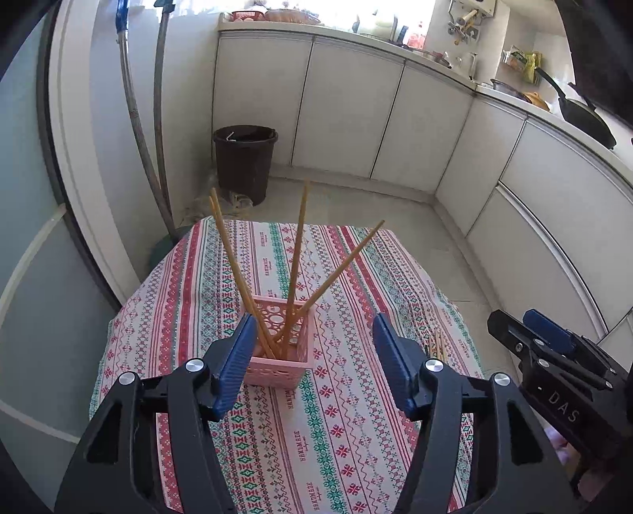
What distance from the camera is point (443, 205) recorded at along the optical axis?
1.153 metres

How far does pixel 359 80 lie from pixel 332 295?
0.930m

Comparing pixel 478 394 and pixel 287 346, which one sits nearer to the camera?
pixel 478 394

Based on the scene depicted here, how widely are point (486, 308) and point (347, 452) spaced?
866mm

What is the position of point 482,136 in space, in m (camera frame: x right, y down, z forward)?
(0.749, -0.553, 0.813)

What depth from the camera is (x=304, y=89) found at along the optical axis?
84.9 cm

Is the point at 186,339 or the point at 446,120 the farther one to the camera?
the point at 446,120

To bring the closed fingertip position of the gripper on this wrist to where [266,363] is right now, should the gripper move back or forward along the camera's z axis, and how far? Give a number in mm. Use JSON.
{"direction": "forward", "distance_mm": 74}

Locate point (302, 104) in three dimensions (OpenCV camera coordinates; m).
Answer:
(-0.059, -0.661, 0.896)

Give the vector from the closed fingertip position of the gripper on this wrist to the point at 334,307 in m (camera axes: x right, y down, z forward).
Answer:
(0.028, 0.041, 0.241)

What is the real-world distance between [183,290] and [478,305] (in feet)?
3.218

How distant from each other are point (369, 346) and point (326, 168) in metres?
0.979

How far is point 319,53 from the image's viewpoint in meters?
0.730

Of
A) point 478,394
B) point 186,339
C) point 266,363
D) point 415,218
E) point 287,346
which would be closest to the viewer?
point 478,394

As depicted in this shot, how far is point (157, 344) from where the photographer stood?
10.75 inches

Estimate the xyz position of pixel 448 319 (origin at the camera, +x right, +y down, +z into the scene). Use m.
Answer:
(0.249, 0.115, 0.402)

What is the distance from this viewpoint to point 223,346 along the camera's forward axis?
0.089m

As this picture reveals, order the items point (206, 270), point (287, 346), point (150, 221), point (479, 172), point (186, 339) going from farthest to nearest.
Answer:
point (479, 172)
point (150, 221)
point (206, 270)
point (186, 339)
point (287, 346)

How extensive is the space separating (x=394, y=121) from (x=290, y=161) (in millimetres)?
529

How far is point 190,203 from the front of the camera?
86.8 cm

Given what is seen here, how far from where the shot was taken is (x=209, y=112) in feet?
2.816

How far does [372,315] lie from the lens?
1.222 feet

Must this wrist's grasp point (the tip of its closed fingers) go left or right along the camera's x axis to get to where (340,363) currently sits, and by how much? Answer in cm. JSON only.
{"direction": "right", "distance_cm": 3.3}

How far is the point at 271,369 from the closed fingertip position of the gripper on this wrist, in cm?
12.7

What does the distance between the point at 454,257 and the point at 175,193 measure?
1.178 meters

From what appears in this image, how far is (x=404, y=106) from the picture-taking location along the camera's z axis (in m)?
0.896
